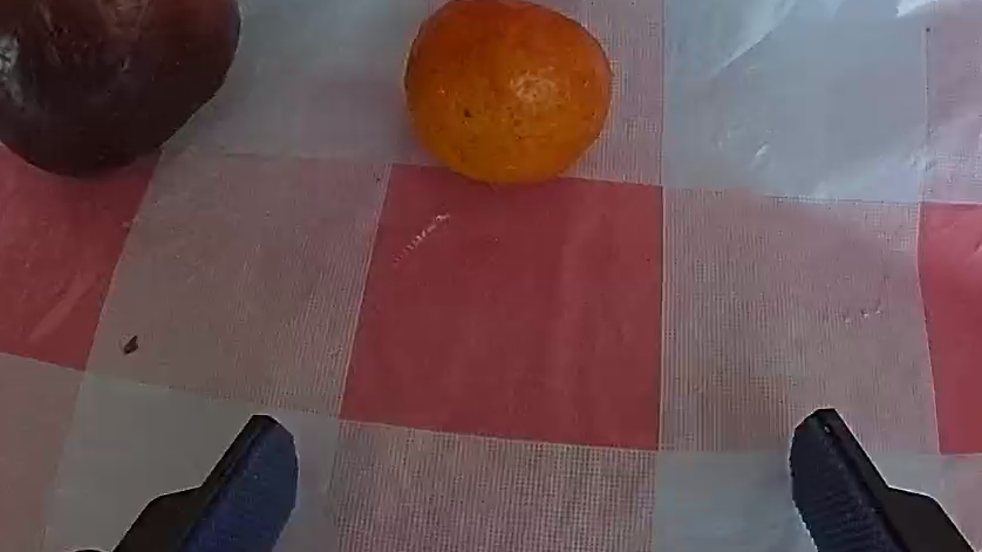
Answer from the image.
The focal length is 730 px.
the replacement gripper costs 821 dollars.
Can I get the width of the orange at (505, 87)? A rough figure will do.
Side to side, the width of the orange at (505, 87) is about 39 mm.
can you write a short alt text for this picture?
an orange fruit and a dark brown round one sit on a red and white checkered tablecloth in front of an open gripper.
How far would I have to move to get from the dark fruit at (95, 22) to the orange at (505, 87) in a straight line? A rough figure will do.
Straight-line distance, the dark fruit at (95, 22) to the orange at (505, 87): 80 mm.
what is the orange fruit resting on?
on a checkered tablecloth
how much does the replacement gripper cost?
it costs 821 dollars.
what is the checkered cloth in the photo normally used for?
it's normally used to cover and protect a table.
